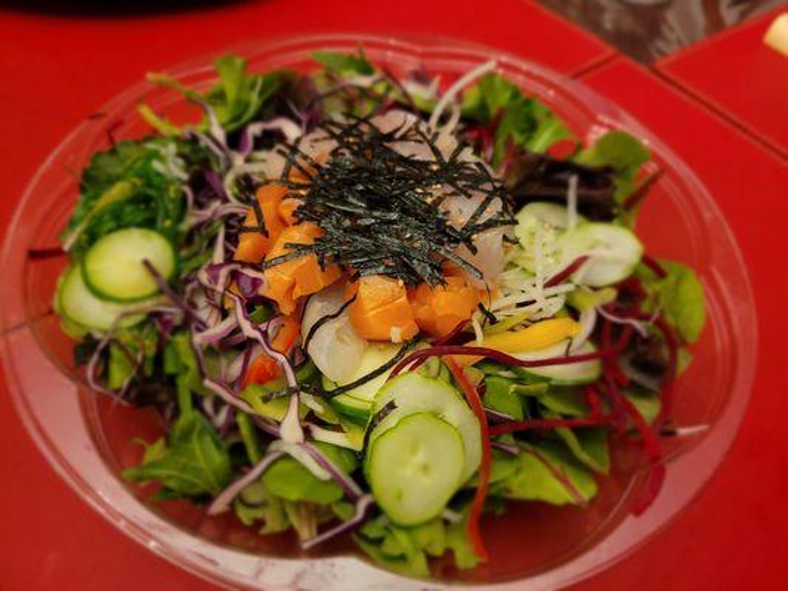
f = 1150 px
Edge to edge, the cucumber slice at <435, 404> spans 35mm.
To fit around the cucumber slice with green peel at <416, 469>, the fingers should spread 35mm.
The depth of the cucumber slice at <435, 404> is 365mm.
